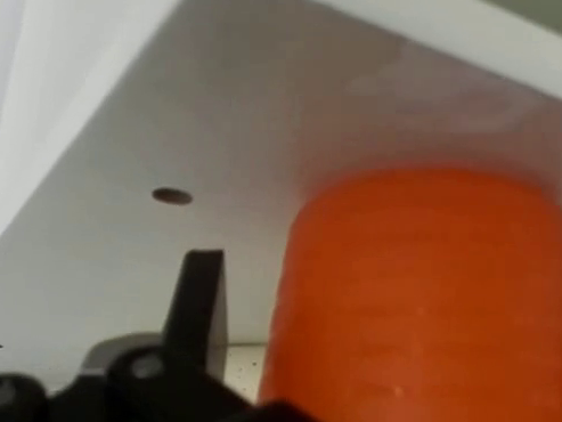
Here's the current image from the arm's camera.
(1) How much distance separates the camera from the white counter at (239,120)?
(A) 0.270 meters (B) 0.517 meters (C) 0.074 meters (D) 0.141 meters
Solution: (D)
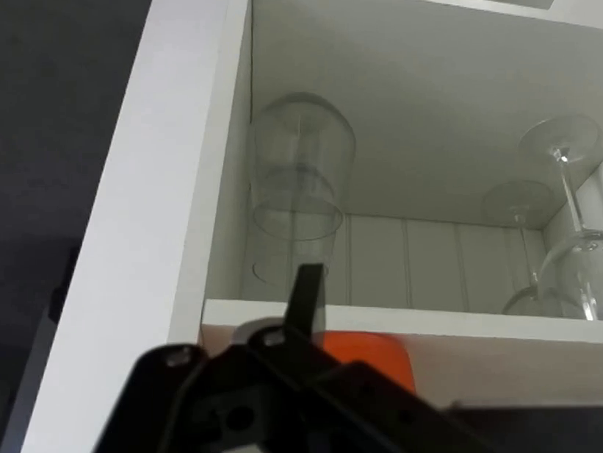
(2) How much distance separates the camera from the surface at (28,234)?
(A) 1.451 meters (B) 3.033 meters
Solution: (B)
